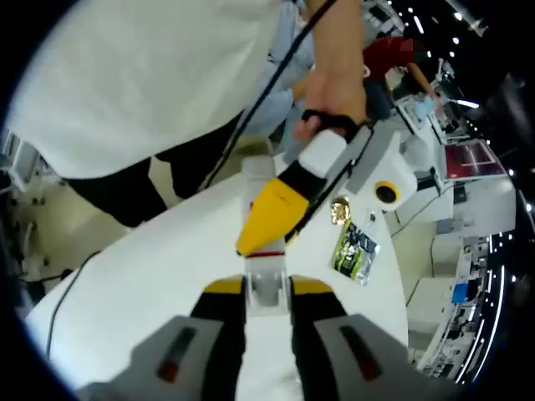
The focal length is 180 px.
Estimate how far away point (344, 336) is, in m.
0.04
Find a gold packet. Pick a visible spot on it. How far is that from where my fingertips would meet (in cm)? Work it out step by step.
Where the fingertips would meet: pixel (283, 270), depth ≈ 12.8 cm
Gold packet: pixel (338, 210), depth ≈ 35.4 cm
Forward = object depth - fingertip depth = 35.4 - 12.8 = 22.6 cm
Right of the fingertips ≈ 13.9 cm
Down from the fingertips ≈ -3.1 cm
Straight-line distance = sqrt(forward^2 + right^2 + down^2) = sqrt(22.6^2 + 13.9^2 + (-3.1)^2) = 26.7 cm
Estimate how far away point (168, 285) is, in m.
0.21
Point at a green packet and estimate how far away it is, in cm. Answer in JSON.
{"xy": [353, 249], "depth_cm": 35.3}
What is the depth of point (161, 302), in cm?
19.8
